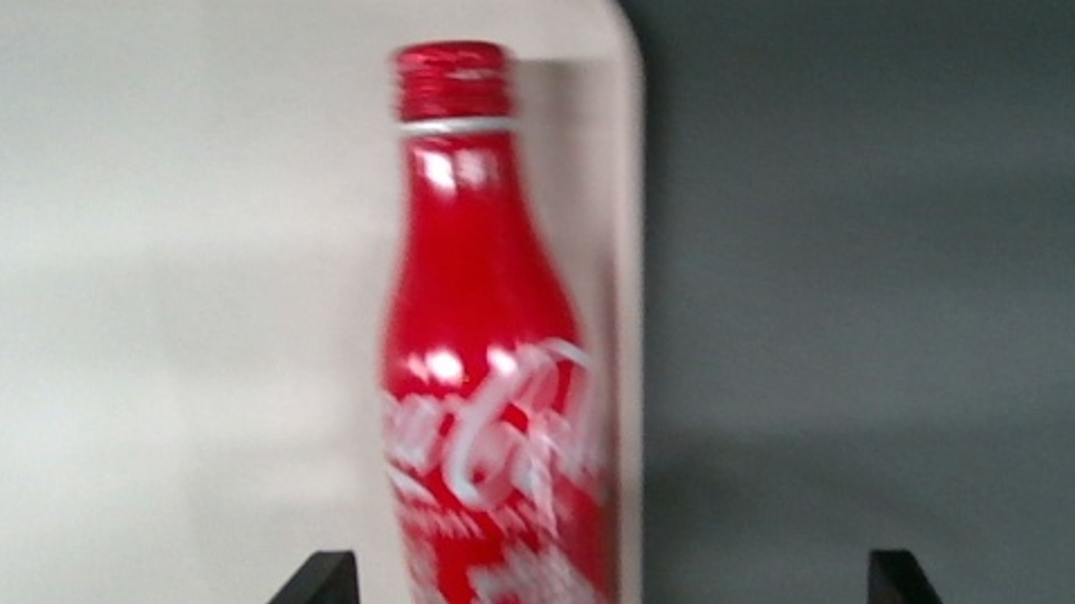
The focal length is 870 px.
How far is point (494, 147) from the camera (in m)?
0.20
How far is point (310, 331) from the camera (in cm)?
24.7
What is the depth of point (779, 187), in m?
0.24
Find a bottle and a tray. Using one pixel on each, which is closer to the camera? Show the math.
Bottle: at (501, 481), depth ≈ 19.9 cm
Tray: at (167, 212), depth ≈ 24.1 cm
Comparison: 19.9 < 24.1
Answer: bottle
